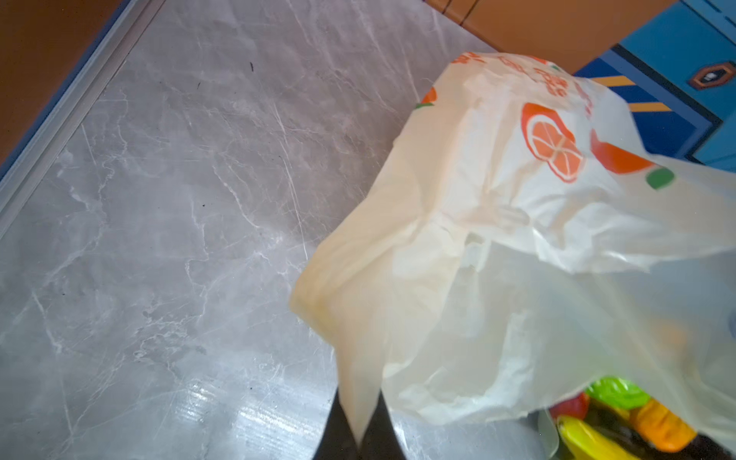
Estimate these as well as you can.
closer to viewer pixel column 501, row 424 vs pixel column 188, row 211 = pixel column 188, row 211
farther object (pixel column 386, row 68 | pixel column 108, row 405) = pixel column 386, row 68
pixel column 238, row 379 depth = 278 millimetres
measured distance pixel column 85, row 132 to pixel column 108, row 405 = 264 millimetres
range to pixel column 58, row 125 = 274 millimetres
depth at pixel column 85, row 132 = 277 millimetres
